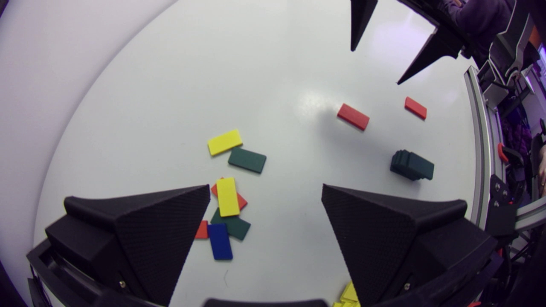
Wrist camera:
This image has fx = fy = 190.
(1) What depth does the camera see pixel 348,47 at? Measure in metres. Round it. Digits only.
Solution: 0.30
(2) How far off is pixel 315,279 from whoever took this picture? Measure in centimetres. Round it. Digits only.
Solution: 16
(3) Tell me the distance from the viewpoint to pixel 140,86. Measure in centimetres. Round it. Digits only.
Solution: 31
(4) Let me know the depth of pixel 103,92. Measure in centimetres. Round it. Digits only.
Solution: 33
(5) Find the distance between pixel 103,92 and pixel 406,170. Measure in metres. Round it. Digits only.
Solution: 0.59
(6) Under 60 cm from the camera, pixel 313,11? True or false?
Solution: true
